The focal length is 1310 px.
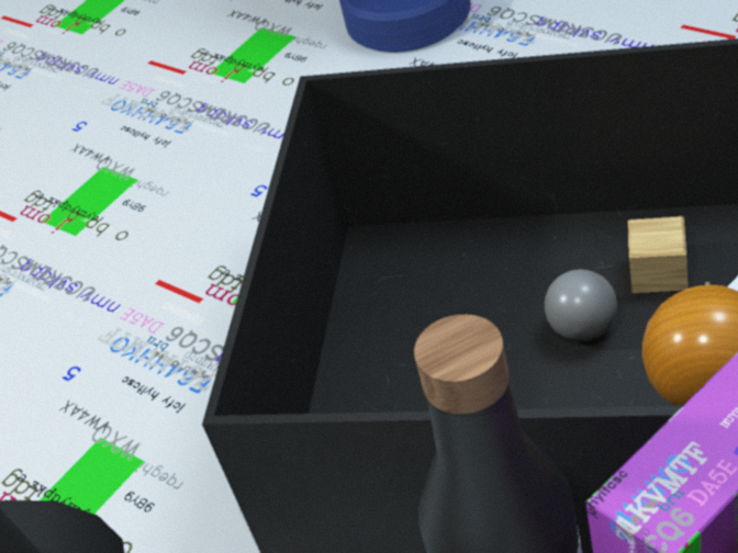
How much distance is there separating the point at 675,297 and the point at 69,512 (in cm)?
29.0

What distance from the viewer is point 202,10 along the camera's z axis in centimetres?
107.8

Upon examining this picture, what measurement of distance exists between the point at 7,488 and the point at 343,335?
21.2cm

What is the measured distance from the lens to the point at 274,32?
1033mm

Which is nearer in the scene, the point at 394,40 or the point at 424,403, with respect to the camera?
the point at 424,403

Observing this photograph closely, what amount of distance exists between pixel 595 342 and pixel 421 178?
15.5cm

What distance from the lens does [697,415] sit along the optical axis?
47.2cm

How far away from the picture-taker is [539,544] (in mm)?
482

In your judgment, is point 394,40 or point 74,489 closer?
point 74,489

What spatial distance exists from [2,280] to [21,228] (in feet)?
0.168

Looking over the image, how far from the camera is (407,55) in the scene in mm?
974

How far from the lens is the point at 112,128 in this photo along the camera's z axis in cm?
98.3

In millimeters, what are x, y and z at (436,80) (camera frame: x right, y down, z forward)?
(39, -113, 754)

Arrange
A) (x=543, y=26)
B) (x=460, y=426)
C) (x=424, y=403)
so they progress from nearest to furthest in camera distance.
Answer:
(x=460, y=426) < (x=424, y=403) < (x=543, y=26)

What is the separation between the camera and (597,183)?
0.792 m

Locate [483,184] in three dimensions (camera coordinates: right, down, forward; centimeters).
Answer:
(7.0, -5.6, 80.5)

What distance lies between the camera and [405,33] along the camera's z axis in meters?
0.962
